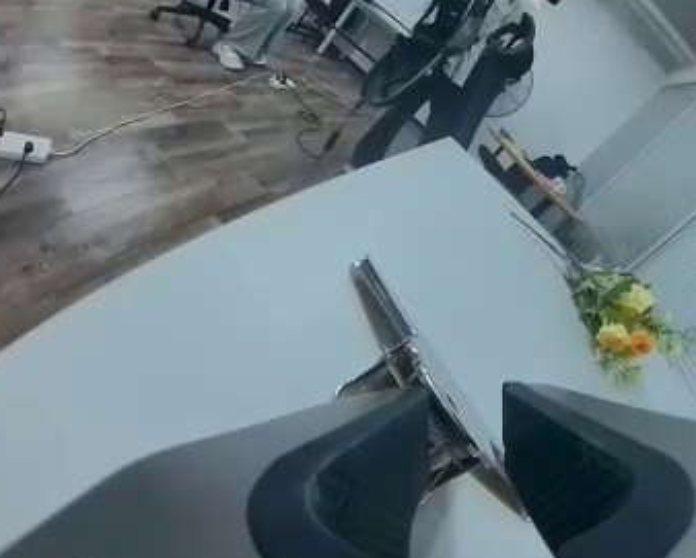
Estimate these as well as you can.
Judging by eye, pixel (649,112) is 1.75 m from the camera.
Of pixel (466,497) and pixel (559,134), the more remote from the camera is pixel (559,134).
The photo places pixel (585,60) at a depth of 2.18 m.
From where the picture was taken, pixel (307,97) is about 2.27 m away.
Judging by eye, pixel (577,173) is 2.51 m from the camera.
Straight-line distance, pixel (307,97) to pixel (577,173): 2.75 m.
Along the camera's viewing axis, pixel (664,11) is 1.29 m out.
